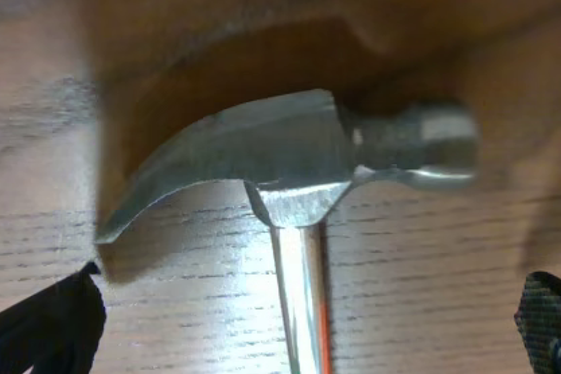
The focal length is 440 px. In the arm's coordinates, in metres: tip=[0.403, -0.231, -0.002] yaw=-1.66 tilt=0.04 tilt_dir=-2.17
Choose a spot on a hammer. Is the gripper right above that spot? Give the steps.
Hammer: at (285, 143)
Going straight down, the gripper lands at: (305, 287)
Error right in the picture ≈ -0.004 m
Error up in the picture ≈ 0.041 m
Picture right, in the arm's axes = (cos(yaw), sin(yaw)) = (cos(-1.66), sin(-1.66)) = (-0.089, -0.996)
Picture up, in the arm's axes = (-sin(yaw), cos(yaw)) = (0.996, -0.089)
Move = error right · picture right + error up · picture up = -0.004 · (-0.089, -0.996) + 0.041 · (0.996, -0.089) = (0.041, 0.000) m
New position = tip + move = (0.403, -0.231) + (0.041, 0.000) = (0.444, -0.231) m
Distance to move = √(0.041² + 0.000²) = 0.041 m
Lined up (within 0.02 m)? 0.041 ≥ 0.02, so no
